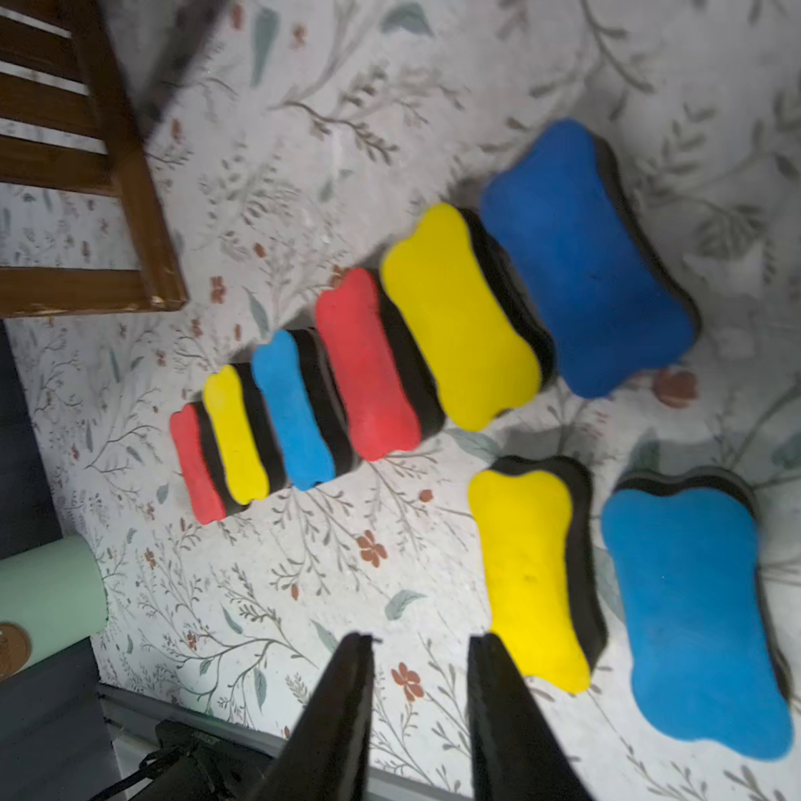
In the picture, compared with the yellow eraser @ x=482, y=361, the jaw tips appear lower.
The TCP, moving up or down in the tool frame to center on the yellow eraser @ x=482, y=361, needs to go 1.2 inches up.
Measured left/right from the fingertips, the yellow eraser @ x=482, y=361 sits 0.7 inches right.
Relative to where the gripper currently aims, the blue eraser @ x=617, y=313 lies 2.0 inches right and 2.0 inches up.
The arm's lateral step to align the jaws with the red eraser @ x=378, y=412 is 0.8 inches left.
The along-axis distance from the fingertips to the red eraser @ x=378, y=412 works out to 3.9 inches.
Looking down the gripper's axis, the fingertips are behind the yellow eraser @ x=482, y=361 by 3.1 inches.
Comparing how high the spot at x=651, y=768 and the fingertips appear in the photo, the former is lower.
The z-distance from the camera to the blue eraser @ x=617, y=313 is 4.9 inches.
